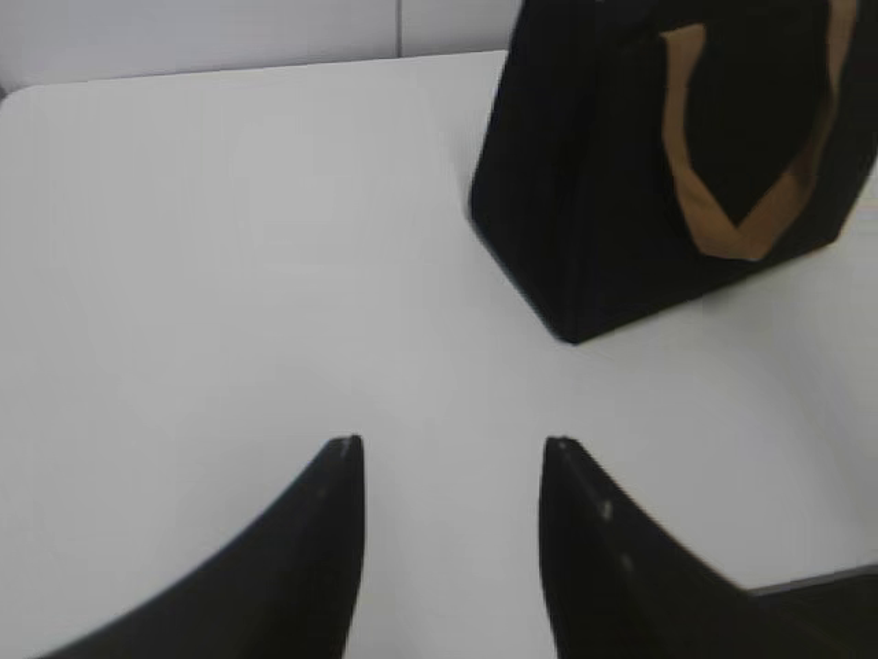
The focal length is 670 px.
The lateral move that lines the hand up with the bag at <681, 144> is 128 mm to the right.
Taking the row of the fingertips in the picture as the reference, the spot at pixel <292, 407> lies above it.
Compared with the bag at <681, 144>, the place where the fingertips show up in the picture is lower.
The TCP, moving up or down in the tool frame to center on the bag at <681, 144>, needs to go 25 mm up.
